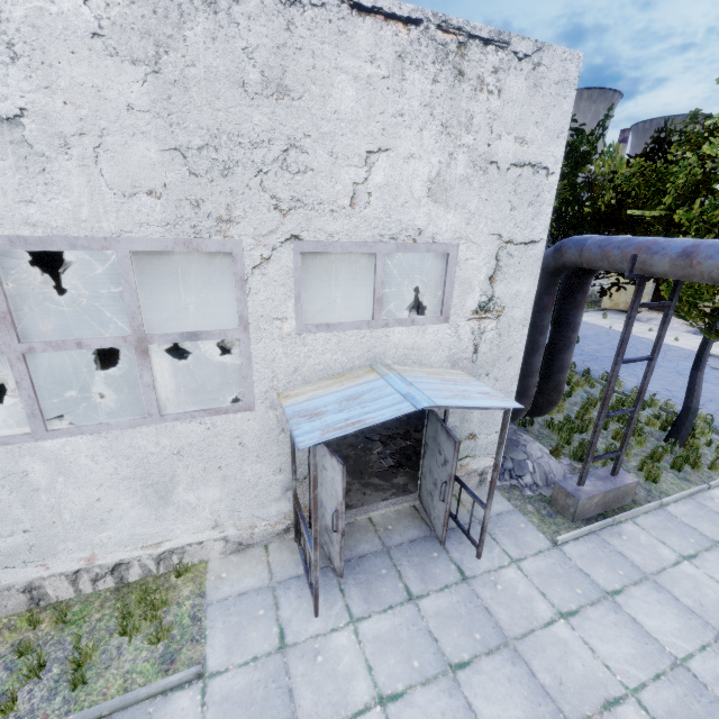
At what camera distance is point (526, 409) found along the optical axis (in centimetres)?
846

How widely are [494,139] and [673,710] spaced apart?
7.89 metres

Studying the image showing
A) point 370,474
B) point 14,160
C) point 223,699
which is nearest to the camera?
point 14,160

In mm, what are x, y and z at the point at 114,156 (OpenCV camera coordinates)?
(-2674, -2209, 3916)

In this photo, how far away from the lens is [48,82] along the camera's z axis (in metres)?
3.55

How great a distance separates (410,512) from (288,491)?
264 cm

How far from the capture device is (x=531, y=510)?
24.5ft

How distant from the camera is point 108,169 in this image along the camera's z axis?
3934 mm

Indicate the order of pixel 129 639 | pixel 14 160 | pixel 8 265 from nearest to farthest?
pixel 14 160 < pixel 129 639 < pixel 8 265

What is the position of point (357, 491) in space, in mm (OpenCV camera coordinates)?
(-36, 2821, 7684)

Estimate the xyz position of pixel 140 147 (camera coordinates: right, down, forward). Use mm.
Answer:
(-2415, -2340, 3973)

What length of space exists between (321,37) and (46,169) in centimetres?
338

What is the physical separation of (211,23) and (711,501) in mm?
12169

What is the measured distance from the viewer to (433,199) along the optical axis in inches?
213

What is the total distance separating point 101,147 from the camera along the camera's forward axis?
3855 millimetres

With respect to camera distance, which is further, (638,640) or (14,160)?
(638,640)

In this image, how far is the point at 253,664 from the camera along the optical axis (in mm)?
4699

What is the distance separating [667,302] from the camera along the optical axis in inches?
248

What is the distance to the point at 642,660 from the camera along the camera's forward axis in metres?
4.90

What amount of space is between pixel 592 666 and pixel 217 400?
10.4m

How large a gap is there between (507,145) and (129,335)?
20.0 feet

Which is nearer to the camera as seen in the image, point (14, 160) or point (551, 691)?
point (14, 160)

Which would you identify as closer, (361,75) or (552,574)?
(361,75)
